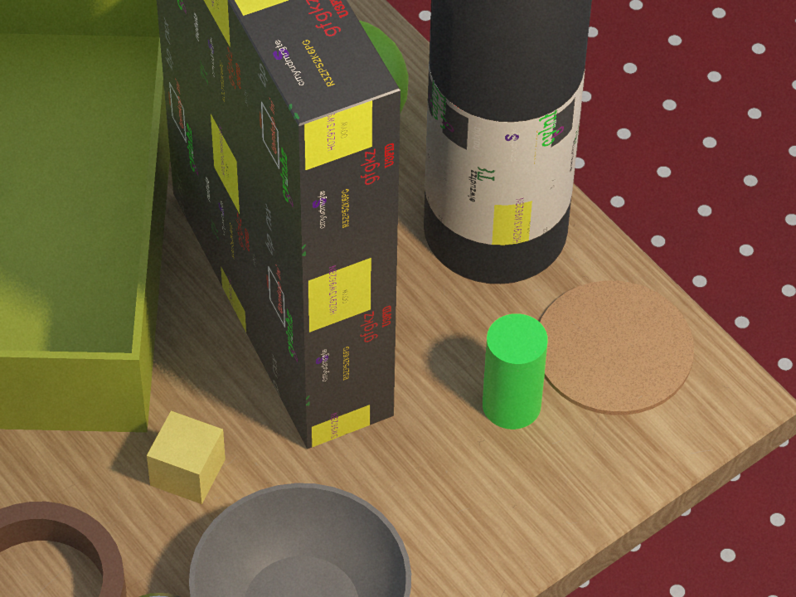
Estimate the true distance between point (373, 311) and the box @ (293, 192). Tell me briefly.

Around 0.12 metres.

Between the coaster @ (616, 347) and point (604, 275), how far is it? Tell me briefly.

Looks like 0.06 metres.

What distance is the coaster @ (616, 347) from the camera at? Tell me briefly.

Close to 1.66 metres.

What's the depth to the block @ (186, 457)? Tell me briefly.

Roughly 1.58 metres from the viewpoint.

